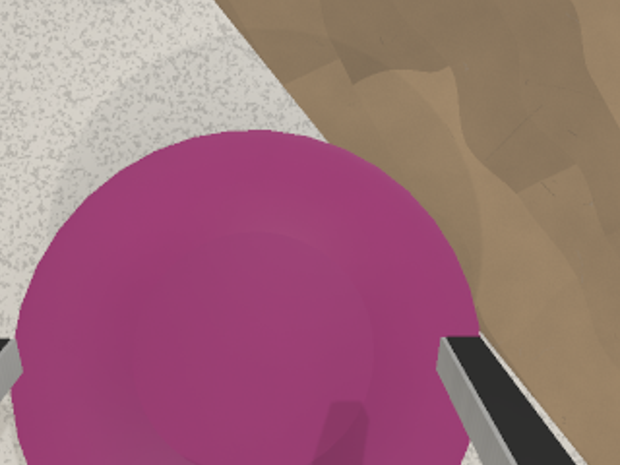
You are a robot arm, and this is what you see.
Operator: The plate at 243,367 farther than the spot at pixel 28,318 by (cm)? A rough figure will do.
Robot: 2 centimeters.
Operator: Estimate, in the real 3D scene, the distance from the spot at pixel 580,270 to the plate at 243,367. Use cm. A rough figure will do.
Robot: 13 centimeters.
Operator: Can you tell if the spot at pixel 212,365 is more than 20 centimeters away from the camera? (Y/N)
Robot: N.
Operator: which of the spot at pixel 580,270 and the spot at pixel 185,229 does the camera see from farther away
Robot: The spot at pixel 580,270.
Operator: What distance separates the spot at pixel 107,400 from the camera (cm)? A rough figure will do.
Robot: 15 centimeters.
Operator: Is distance camera to the spot at pixel 53,142 smaller than 7 centimeters? (Y/N)
Robot: N.
